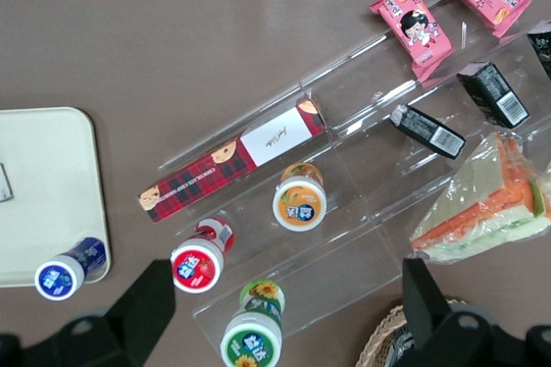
(1) How wide do my fingers need to spread to hold the sandwich located at [494, 203]? Give it in inches. A rough figure will do. Don't use digits.
Solution: three inches
(2) Compute the depth of the sandwich located at [494, 203] in camera coordinates. Give it in inches. A rough figure will do. Don't use digits.
Solution: thirteen inches
